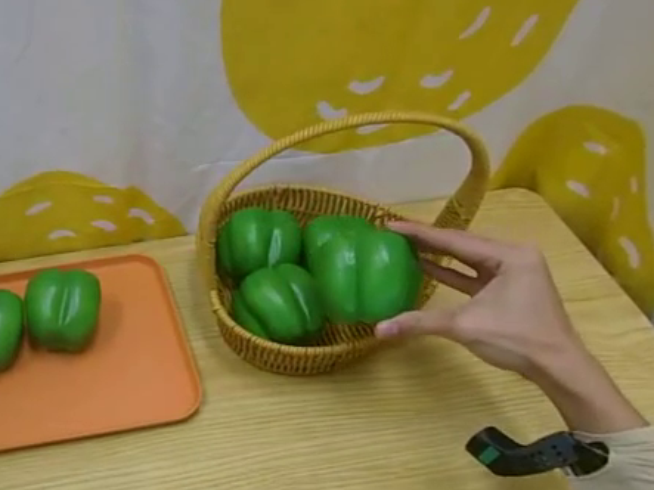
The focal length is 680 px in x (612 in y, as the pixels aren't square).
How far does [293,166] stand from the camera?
70.7cm

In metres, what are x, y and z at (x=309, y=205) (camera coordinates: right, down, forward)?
(-0.019, -0.046, 0.744)

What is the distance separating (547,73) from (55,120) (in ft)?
1.68

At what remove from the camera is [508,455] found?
1.708 feet

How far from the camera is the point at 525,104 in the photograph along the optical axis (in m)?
0.87

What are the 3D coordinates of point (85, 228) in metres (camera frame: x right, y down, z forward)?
(-0.250, -0.022, 0.704)

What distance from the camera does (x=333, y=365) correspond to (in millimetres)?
640

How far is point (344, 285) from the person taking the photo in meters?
0.56

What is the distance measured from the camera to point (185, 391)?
614mm

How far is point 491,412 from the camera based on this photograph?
0.66 meters

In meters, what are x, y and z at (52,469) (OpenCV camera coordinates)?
(-0.223, 0.213, 0.536)

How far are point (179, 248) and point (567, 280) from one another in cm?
38.5

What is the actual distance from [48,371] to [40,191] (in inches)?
7.96

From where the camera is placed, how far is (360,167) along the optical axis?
74.8cm

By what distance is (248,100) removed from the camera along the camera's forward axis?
65.2 cm
